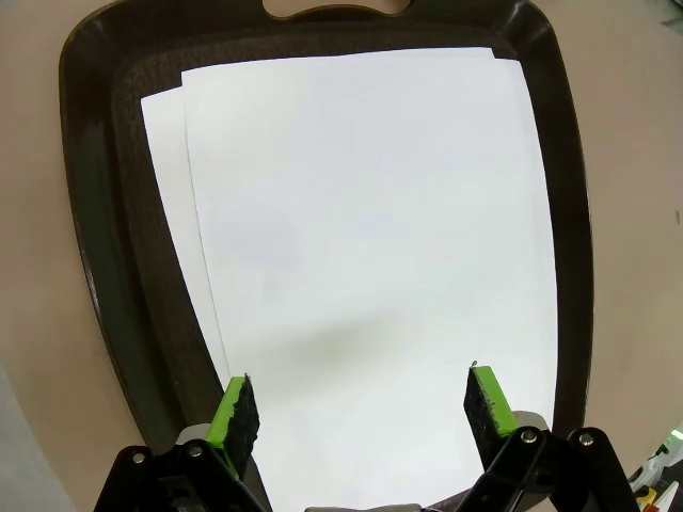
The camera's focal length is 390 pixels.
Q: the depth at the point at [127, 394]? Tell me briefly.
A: 0.159 m, roughly.
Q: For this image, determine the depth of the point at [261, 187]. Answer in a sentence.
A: It's 0.183 m away.
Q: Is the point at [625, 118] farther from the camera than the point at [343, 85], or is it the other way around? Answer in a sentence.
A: The point at [625, 118] is deeper.
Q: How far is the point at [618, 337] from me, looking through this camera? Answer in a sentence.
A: It's about 0.290 m away.
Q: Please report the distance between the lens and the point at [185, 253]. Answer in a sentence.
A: The point at [185, 253] sits about 0.175 m away.
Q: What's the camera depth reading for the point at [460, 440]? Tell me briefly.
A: Roughly 0.239 m.
